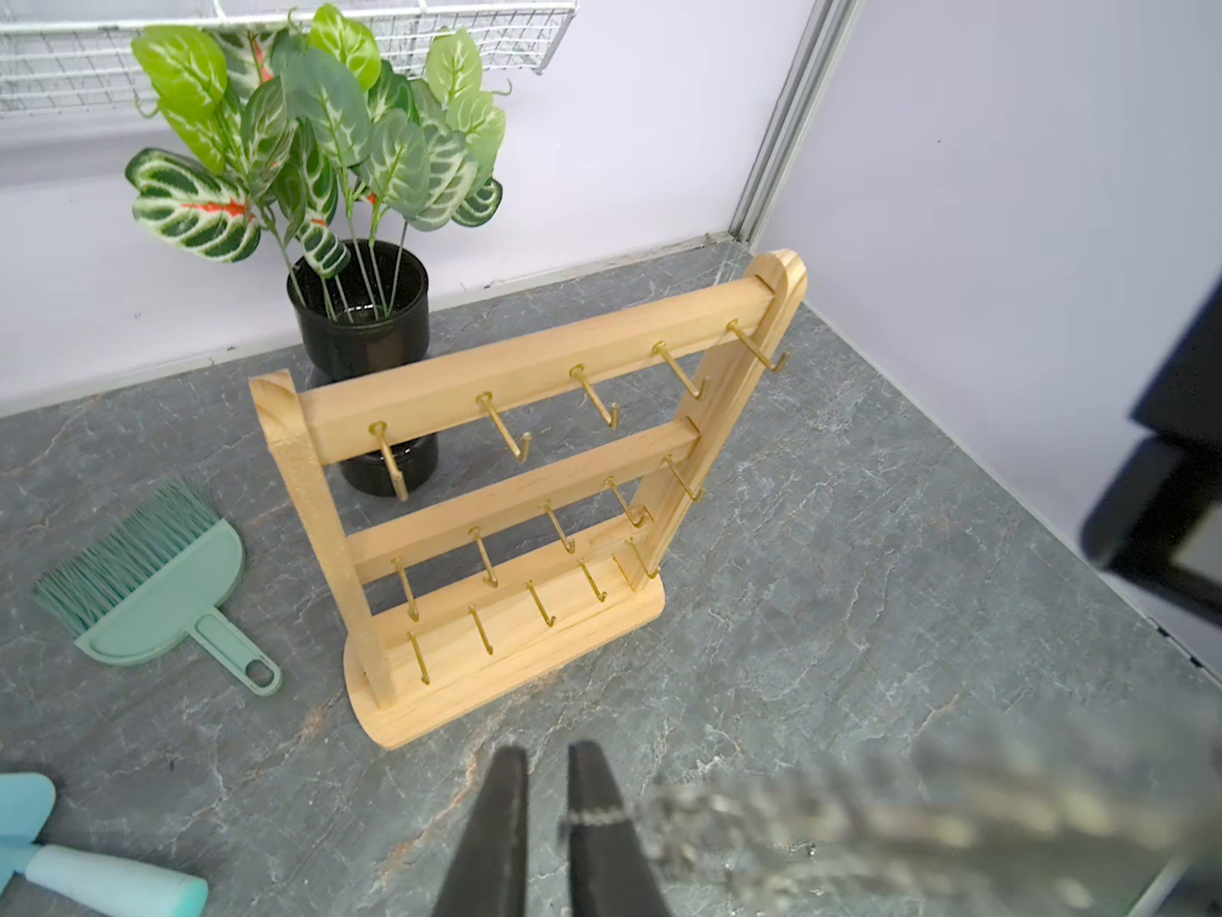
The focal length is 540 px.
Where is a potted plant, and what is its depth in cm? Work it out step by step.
Position in the image: (325, 141)
Opposite edges: (131, 182), (499, 201)
Apparent size = √((499 - 131)² + (201 - 182)²) = 368 px
True size ≈ 22.7 cm
Distance from the camera = focal length · true size / apparent size = 540 · 22.7 / 368 = 33.3 cm
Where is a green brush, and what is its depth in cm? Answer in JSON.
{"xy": [134, 595], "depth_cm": 40.1}
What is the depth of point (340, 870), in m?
0.328
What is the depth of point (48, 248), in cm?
44.9
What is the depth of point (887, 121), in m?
0.633
